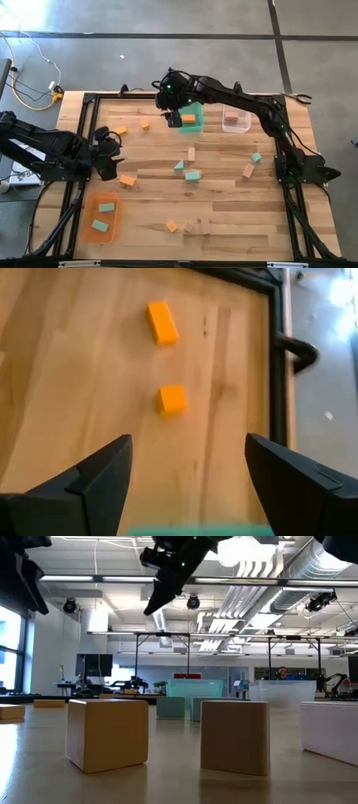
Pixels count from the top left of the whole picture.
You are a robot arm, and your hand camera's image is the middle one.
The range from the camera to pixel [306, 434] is 143.7 cm.
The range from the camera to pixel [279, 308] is 41.5 cm.
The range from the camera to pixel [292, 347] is 37.5 cm.
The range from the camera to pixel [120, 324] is 33.5 cm.
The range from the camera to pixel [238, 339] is 39.0 cm.
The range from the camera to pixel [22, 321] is 29.4 cm.
